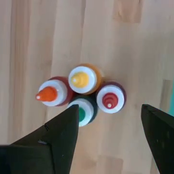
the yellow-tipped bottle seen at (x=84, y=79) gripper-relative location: 0.024 m to the left, then 0.009 m up, then 0.047 m forward
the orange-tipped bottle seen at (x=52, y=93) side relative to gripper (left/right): left
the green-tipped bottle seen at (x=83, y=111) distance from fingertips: 0.054 m
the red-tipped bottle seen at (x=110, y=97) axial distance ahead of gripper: 0.041 m
